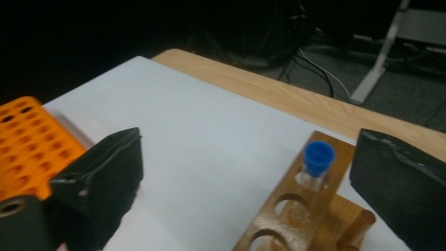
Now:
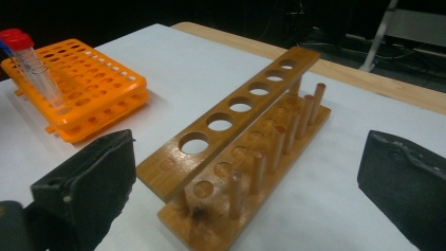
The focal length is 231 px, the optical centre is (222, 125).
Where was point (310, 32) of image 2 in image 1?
[312, 34]
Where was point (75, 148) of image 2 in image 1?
out of view
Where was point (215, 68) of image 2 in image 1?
[205, 127]
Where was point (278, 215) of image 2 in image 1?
out of view
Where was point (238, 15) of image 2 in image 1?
[235, 23]
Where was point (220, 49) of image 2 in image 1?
[212, 93]
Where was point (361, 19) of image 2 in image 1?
[368, 19]
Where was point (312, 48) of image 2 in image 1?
[316, 52]
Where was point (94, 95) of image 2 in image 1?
hidden
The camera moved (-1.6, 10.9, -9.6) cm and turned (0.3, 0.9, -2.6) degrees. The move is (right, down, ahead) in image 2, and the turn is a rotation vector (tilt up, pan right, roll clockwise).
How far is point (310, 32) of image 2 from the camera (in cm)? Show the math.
In image 1: (312, 34)
Lens distortion: small
Without the rotation = (312, 34) rotated by (-0.3, -0.9, 2.6) degrees = (312, 40)
Disparity in y = 40 - 32 = 8 px, too small to triangulate
Depth ≈ 200.5 cm
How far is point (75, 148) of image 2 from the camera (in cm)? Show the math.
In image 1: out of view, so can't triangulate
Depth ≈ 29.2 cm
